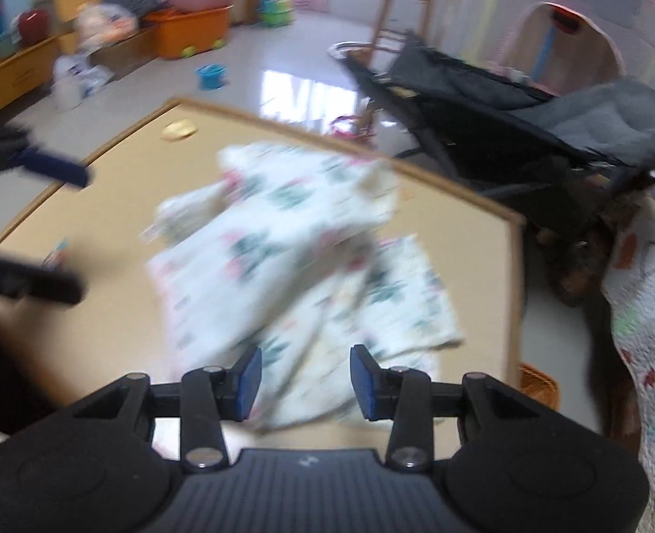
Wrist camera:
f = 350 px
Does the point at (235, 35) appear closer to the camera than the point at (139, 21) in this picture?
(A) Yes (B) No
(B) No
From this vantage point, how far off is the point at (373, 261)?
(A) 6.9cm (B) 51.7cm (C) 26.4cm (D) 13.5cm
(C) 26.4cm
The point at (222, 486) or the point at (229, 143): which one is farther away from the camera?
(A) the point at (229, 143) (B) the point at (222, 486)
(A) the point at (229, 143)
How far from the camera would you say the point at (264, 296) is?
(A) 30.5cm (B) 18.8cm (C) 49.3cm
(B) 18.8cm
